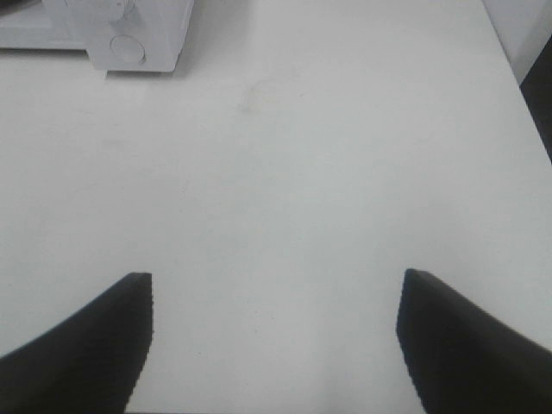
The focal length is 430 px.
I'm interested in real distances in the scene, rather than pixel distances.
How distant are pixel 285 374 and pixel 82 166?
0.917 ft

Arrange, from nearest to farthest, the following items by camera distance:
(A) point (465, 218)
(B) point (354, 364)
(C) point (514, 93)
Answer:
(B) point (354, 364) → (A) point (465, 218) → (C) point (514, 93)

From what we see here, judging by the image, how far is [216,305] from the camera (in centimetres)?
34.6

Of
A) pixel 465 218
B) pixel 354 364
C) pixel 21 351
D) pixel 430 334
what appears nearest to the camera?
pixel 21 351

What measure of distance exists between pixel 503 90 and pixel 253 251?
1.156 ft

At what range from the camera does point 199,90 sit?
497 mm

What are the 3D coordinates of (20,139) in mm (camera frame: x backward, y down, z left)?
(-451, -53, 265)

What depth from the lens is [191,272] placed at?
14.29 inches

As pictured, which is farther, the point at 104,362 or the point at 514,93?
the point at 514,93

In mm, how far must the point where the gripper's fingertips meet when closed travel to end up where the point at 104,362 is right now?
47

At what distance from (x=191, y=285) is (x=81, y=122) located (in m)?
0.233

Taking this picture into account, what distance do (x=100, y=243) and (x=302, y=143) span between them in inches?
8.52

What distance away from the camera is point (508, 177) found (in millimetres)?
426

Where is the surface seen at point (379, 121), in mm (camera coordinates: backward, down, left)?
(-470, -75, -112)

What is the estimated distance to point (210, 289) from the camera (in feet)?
1.162

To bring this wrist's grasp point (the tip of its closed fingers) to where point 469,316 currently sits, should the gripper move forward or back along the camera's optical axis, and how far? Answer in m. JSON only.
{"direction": "back", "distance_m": 0.029}

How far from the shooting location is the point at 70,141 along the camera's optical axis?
450mm

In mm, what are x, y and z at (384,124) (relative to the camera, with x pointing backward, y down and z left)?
(-468, -71, -117)

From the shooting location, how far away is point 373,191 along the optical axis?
0.414 m

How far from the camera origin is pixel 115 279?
0.360 meters

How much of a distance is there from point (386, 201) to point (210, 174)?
17.2 cm

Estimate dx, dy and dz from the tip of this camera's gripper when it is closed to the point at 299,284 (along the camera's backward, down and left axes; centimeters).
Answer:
(-23.7, 4.7, -1.9)

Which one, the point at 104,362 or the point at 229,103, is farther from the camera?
the point at 229,103

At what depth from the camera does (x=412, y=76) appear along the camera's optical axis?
1.690 ft

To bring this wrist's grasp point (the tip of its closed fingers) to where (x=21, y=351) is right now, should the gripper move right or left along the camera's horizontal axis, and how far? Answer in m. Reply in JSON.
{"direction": "left", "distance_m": 0.045}

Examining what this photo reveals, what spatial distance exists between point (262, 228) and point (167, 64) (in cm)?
22.5

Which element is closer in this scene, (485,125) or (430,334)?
(430,334)
